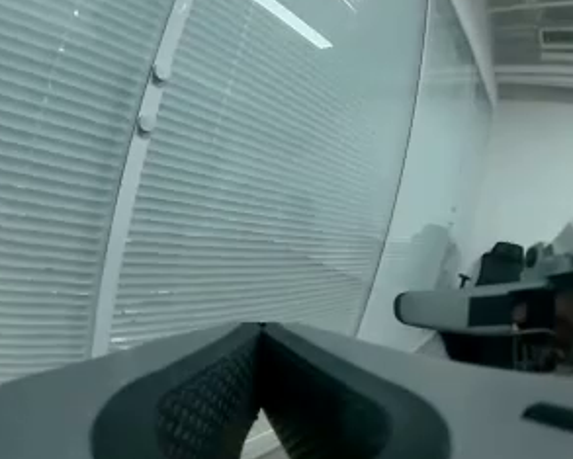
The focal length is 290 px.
[request] Judging by depth only, is the point at x=38, y=356 nearer to the viewer than the point at x=100, y=34?
[A] No [B] Yes
[reply] [A] No
[request] Determine the distance from the point at x=505, y=149 to the point at x=167, y=256.
[A] 110.6cm [B] 215.2cm [C] 418.6cm [D] 814.3cm
[reply] [C] 418.6cm
[request] I need to know which is nearer the camera, the point at x=505, y=149 or the point at x=40, y=116.
[A] the point at x=40, y=116 [B] the point at x=505, y=149
[reply] [A] the point at x=40, y=116
[request] Tell me the depth offset from the point at x=245, y=274 to the point at x=468, y=200.
[A] 206.3cm [B] 602.9cm [C] 352.7cm [D] 1030.8cm
[reply] [A] 206.3cm
[request] Say the depth of the point at x=167, y=256.
[A] 29.8cm [B] 65.1cm [C] 44.1cm
[reply] [B] 65.1cm
